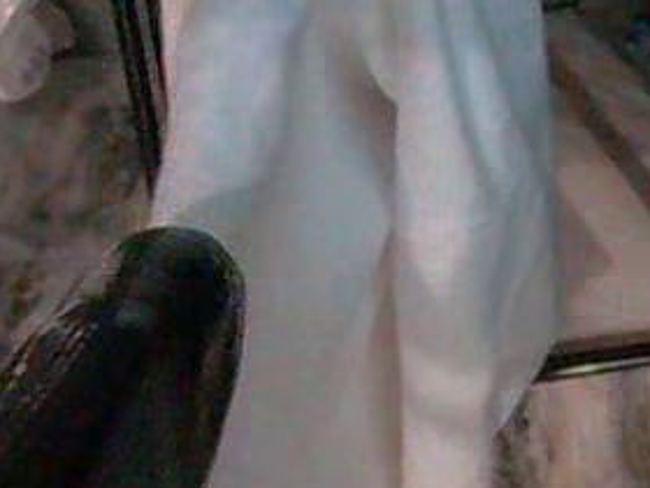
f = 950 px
From the viewpoint of this photo, the spot at x=602, y=349 is 0.90 m away.
Between the spot at x=33, y=180 and the spot at x=214, y=187, the one closer to the camera is the spot at x=214, y=187.
Of the spot at x=275, y=70 and the spot at x=63, y=31, the one farther from the camera is the spot at x=63, y=31.
Relative to the camera, the spot at x=38, y=247 sits at a depth of 1.09 m.
The range from the camera to the spot at x=196, y=245 is 0.09 m.
